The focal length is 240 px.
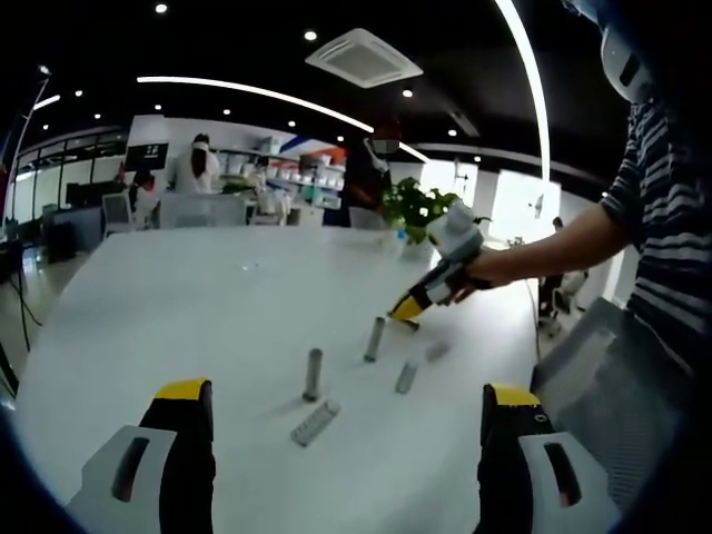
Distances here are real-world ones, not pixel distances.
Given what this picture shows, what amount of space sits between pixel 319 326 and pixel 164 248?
592 millimetres

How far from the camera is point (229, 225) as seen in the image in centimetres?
104.1

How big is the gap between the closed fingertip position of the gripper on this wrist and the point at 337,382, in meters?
0.13

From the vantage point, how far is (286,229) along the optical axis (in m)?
1.14

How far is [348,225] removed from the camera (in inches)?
64.95

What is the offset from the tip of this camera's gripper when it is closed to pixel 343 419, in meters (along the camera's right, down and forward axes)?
(-0.012, 0.073, 0.072)

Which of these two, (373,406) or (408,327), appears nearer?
(373,406)

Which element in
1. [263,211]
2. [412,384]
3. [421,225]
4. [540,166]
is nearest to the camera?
[412,384]

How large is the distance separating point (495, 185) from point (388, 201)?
473.9cm

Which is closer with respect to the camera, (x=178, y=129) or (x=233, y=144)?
(x=178, y=129)

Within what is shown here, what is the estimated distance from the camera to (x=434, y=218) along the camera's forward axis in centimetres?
86.7

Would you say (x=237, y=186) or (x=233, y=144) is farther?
(x=233, y=144)

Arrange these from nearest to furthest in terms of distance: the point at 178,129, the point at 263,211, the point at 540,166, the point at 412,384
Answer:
1. the point at 412,384
2. the point at 263,211
3. the point at 178,129
4. the point at 540,166

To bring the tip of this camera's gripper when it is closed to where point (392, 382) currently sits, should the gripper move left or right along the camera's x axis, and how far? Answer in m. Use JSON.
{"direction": "right", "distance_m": 0.042}

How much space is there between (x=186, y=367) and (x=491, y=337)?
0.48 metres

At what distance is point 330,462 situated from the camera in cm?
14.2

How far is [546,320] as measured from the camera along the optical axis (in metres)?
2.41

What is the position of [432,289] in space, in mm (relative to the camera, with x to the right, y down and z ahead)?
(113, 19, 323)

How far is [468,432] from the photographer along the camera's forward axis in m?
0.18

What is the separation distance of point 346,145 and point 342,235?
4.94 m

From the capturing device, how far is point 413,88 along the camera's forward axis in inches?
108.28

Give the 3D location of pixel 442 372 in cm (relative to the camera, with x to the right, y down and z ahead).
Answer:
(11.6, 12.5, 27.3)

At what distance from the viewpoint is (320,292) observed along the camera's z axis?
18.35 inches

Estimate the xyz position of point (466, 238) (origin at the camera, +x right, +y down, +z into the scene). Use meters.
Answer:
(0.161, -0.053, 0.304)

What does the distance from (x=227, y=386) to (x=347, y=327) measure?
0.653 feet

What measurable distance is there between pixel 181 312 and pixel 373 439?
314mm

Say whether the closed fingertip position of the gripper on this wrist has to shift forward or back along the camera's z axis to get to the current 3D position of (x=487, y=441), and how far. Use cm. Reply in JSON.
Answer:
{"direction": "back", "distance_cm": 5.4}
